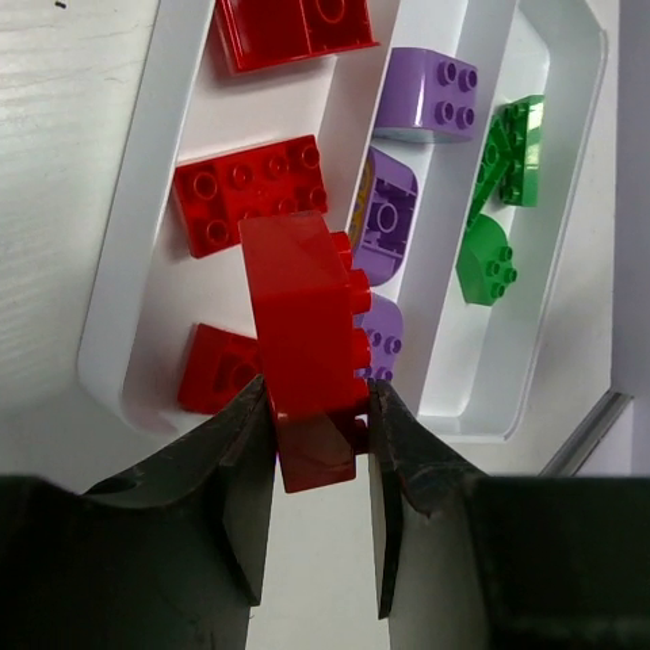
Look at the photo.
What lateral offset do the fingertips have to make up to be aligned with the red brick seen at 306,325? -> Left 2 mm
